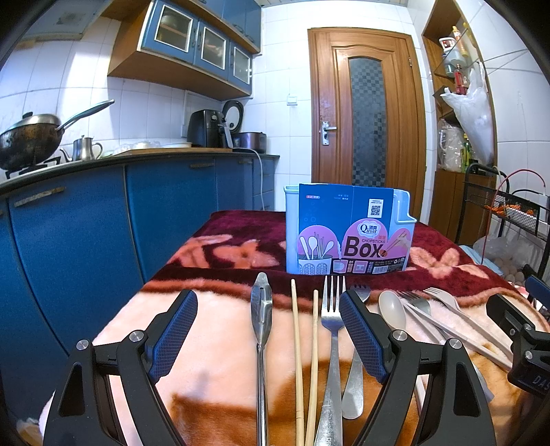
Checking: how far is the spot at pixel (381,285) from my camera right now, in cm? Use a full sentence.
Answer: From where the picture was taken, the spot at pixel (381,285) is about 24 cm away.
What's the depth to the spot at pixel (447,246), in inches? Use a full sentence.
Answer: From the lens, the spot at pixel (447,246) is about 13 in away.
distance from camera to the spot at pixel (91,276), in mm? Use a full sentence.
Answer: Along the camera's viewing axis, the spot at pixel (91,276) is 427 mm out.
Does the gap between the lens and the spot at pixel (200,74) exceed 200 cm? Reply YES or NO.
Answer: NO
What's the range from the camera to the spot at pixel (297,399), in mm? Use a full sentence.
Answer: The camera is separated from the spot at pixel (297,399) by 109 mm.
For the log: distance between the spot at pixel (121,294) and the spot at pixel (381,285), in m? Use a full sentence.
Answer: The spot at pixel (121,294) and the spot at pixel (381,285) sit about 0.69 m from each other.
